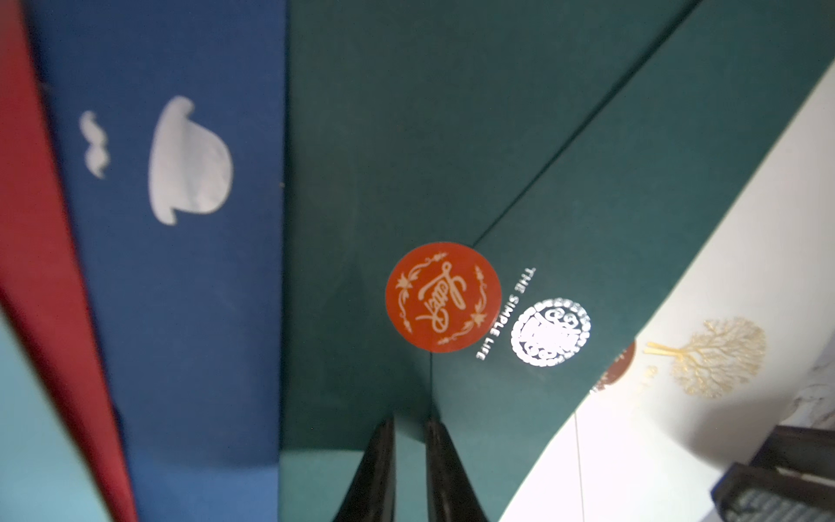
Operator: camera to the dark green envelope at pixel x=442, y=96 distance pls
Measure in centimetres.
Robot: ~6.5 centimetres
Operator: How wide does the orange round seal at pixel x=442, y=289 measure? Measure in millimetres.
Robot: ~30 millimetres
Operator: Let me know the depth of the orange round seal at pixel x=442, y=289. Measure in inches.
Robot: ~3.1 inches
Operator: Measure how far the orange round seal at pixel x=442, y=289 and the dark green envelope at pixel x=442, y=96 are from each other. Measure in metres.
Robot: ~0.043 metres
